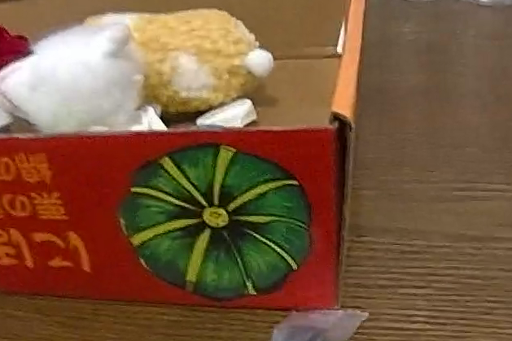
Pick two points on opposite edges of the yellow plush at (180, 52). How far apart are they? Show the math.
Actual span ≈ 5.3 cm
Edges: (178, 12), (185, 114)
Apparent span = sqrt((185 - 178)^2 + (114 - 12)^2) = 102 px
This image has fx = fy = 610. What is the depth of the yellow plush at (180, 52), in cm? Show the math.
Distance from the camera = focal length * actual span / apparent span = 610 * 5.3 / 102 = 31.7 cm
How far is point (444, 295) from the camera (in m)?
0.21
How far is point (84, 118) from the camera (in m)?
0.23
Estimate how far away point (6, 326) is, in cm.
20.2
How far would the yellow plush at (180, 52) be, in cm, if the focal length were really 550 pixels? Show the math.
Distance from the camera = focal length * actual span / apparent span = 550 * 5.3 / 102 = 28.6 cm
